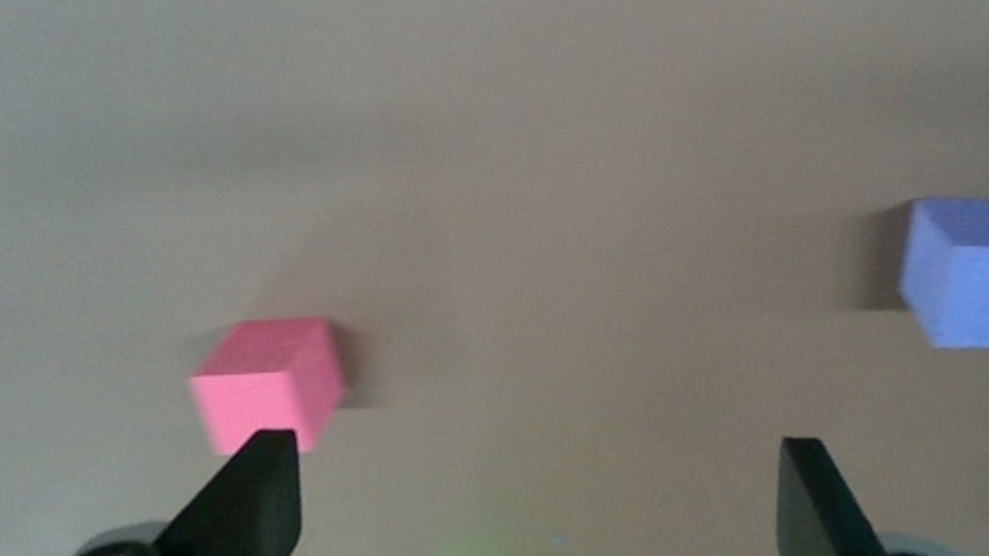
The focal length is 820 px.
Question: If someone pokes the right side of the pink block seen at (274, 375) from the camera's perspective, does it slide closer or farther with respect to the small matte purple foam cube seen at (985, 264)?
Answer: farther

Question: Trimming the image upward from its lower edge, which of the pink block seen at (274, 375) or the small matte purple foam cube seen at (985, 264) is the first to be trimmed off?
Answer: the pink block

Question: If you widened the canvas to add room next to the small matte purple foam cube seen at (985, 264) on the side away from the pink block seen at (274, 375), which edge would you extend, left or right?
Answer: right

